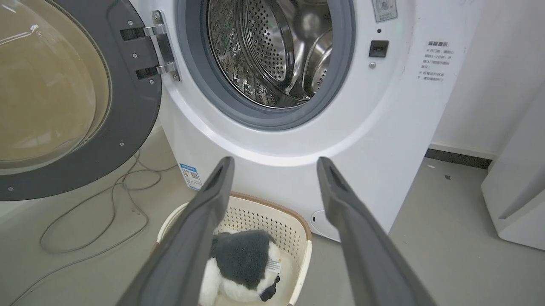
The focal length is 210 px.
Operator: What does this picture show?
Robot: A gripper's two dark fingers point toward an open white front-loading washing machine, with a basket holding a black and white fluffy item on the floor in front of it.
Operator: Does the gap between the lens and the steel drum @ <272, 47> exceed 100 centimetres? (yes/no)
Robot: no
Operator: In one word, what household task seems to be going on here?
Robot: Laundry
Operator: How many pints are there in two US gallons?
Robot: There are 16 pints in two US gallons.
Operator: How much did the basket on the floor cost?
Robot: Can't tell from the photo.
